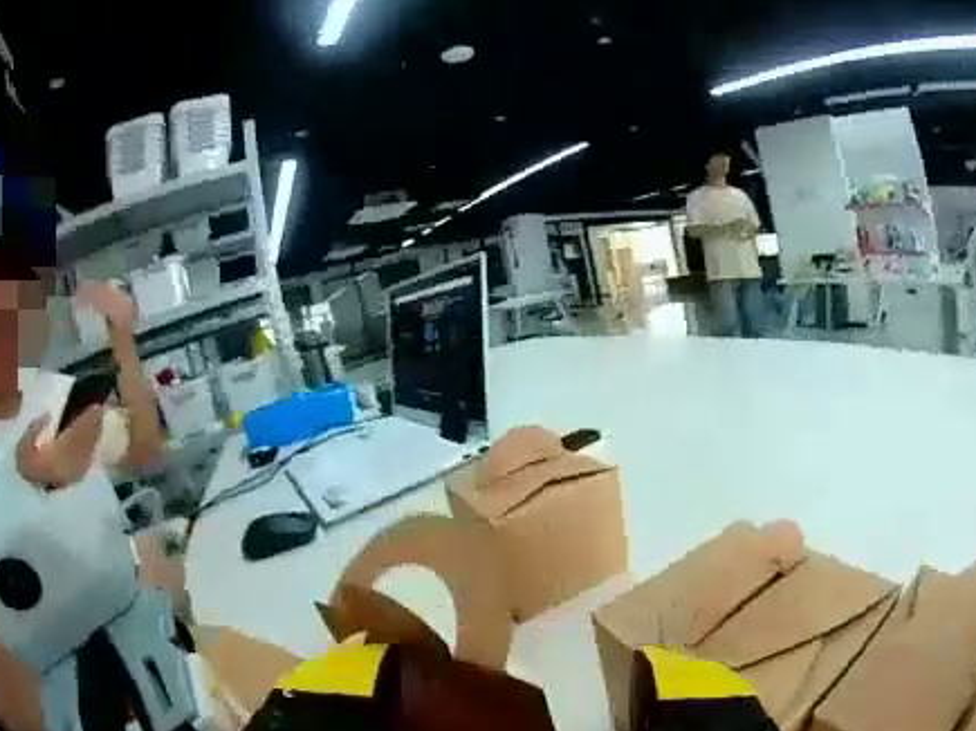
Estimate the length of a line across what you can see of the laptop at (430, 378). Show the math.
Physical size ≈ 33.3 cm
Edges: (353, 514), (486, 280)
Size in the image = √((486 − 353)² + (514 − 280)²) = 269 px
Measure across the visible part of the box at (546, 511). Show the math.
Physical size ≈ 12.3 cm
Edges: (503, 438), (590, 586)
Size in the image = √((590 − 503)² + (586 − 438)²) = 172 px
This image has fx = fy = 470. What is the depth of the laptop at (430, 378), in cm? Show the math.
Depth = focal length × physical size / size in the image = 470 × 33.3 / 269 = 58.2 cm
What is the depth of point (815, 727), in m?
0.10
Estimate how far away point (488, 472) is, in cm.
32.1
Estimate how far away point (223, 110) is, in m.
1.49
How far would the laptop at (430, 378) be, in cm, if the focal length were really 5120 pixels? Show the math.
Depth = focal length × physical size / size in the image = 5120 × 33.3 / 269 = 633.8 cm
